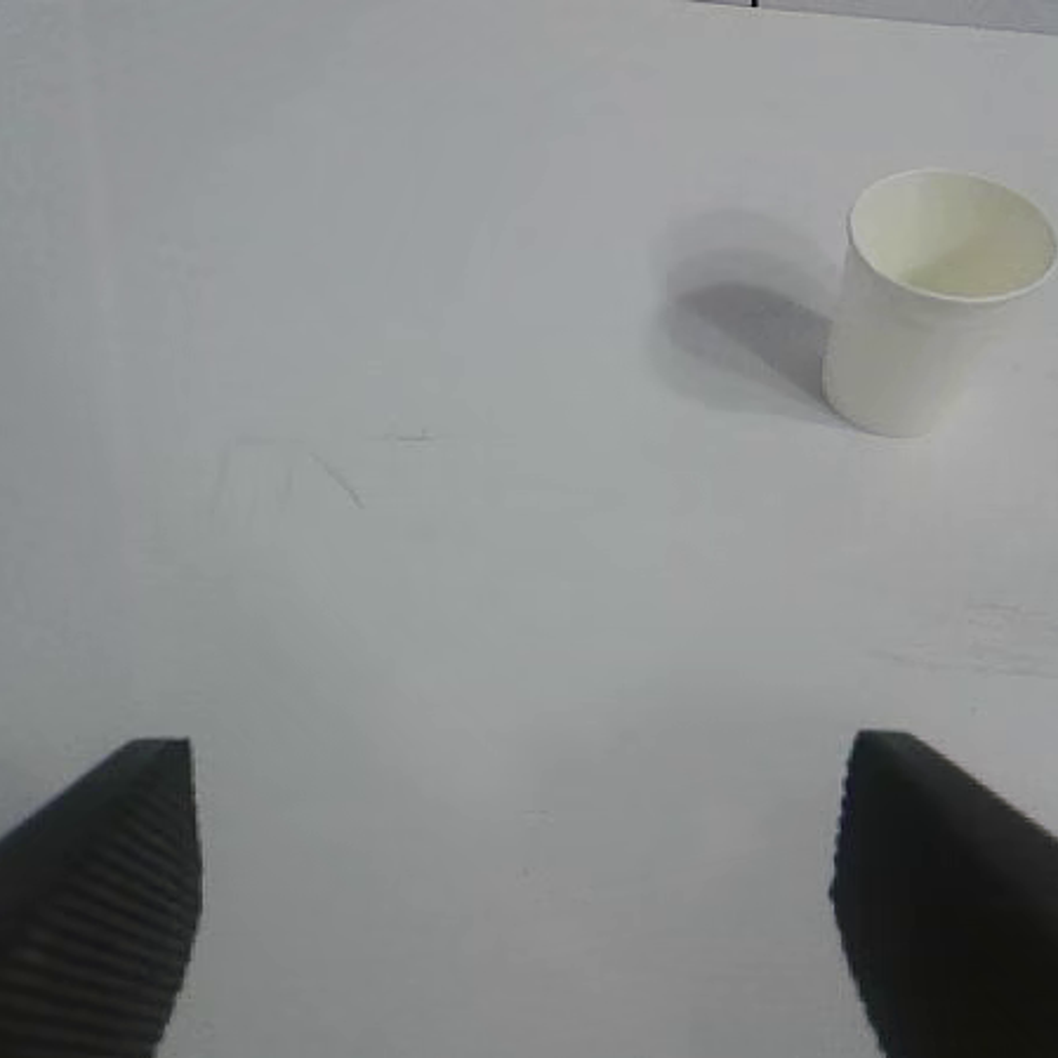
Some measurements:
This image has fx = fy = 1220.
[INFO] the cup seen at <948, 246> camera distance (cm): 46
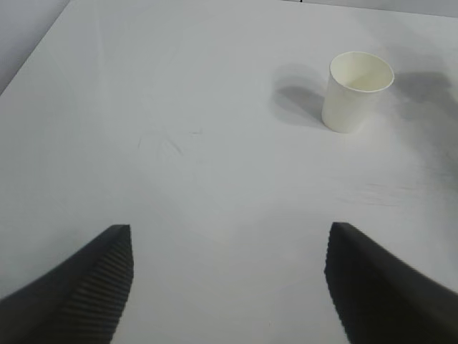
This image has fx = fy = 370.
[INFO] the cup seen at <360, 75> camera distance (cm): 46
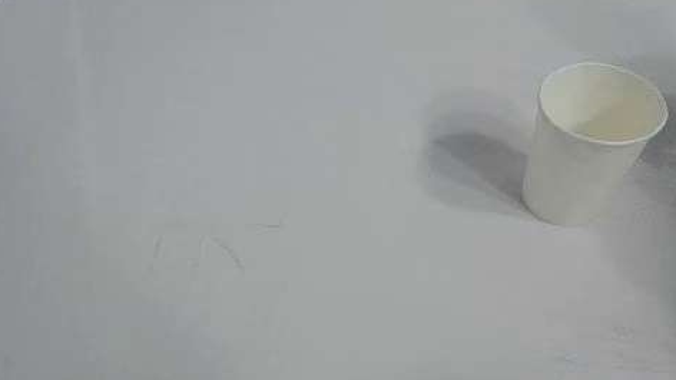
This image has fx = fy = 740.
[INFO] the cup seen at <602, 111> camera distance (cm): 46
